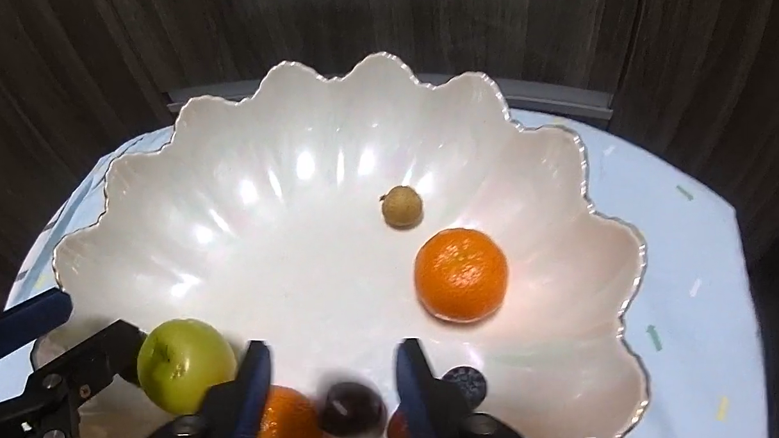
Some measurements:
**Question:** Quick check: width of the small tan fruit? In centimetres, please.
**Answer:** Approximately 2.3 centimetres

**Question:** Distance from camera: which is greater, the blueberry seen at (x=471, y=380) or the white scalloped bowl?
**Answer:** The white scalloped bowl

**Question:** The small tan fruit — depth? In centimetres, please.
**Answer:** Approximately 21.4 centimetres

